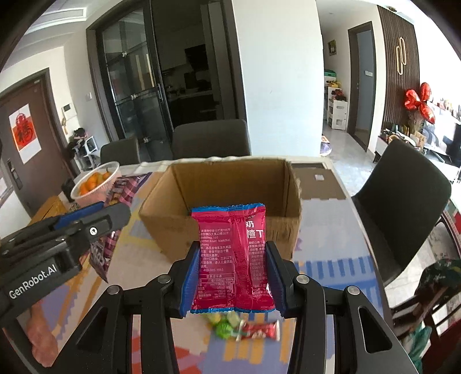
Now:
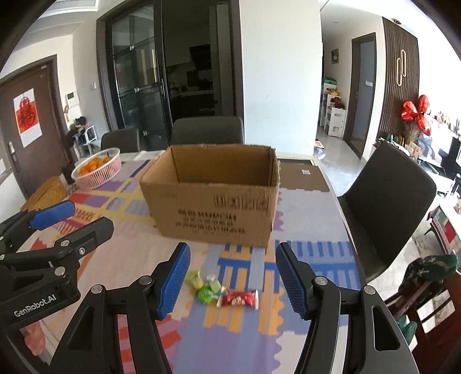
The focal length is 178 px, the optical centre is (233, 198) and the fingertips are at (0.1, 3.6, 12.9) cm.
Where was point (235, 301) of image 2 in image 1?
[255, 334]
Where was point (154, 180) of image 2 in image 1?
[157, 207]
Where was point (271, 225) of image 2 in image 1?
[292, 252]
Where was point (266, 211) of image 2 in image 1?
[287, 241]
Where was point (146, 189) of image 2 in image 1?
[148, 221]
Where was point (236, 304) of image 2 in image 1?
[257, 338]
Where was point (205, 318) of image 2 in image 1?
[225, 352]
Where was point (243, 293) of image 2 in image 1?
[263, 325]
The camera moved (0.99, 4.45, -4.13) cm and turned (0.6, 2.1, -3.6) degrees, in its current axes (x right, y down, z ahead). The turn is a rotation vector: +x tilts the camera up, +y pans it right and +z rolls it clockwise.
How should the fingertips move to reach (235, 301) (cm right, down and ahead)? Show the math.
Match in image 1: (255, 334)
Lens distortion: too large to triangulate
Depth ≈ 24.1 cm
Right of the camera ≈ 0.3 cm
Down from the camera ≈ 15.9 cm
From the fingertips = (right, down, depth) − fingertips = (0.3, 15.9, 24.1) − (0.1, 3.6, 12.9) = (0.2, 12.3, 11.2) cm
Is that point where the fingertips would close? no
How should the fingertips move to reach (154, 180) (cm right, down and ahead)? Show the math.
Match in image 1: (157, 207)
Lens distortion: too large to triangulate
Depth ≈ 32.4 cm
Right of the camera ≈ -15.4 cm
Down from the camera ≈ -3.5 cm
From the fingertips = (right, down, depth) − fingertips = (-15.4, -3.5, 32.4) − (0.1, 3.6, 12.9) = (-15.5, -7.1, 19.5) cm
Is that point where the fingertips would close? no
